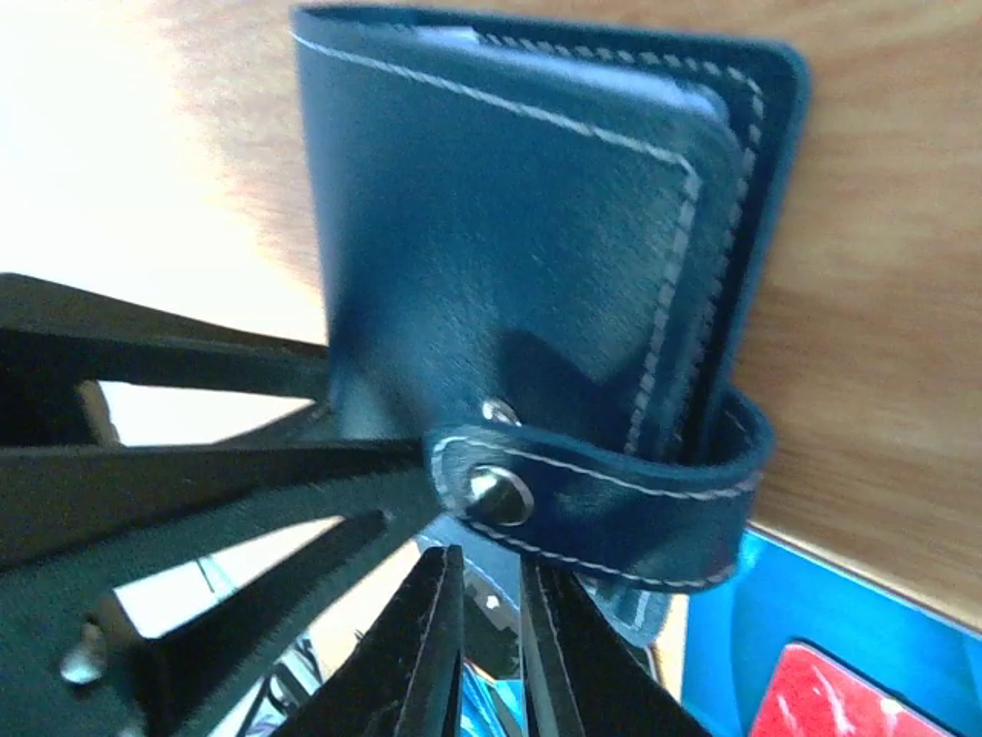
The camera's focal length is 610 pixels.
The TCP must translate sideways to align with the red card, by 2 inches right.
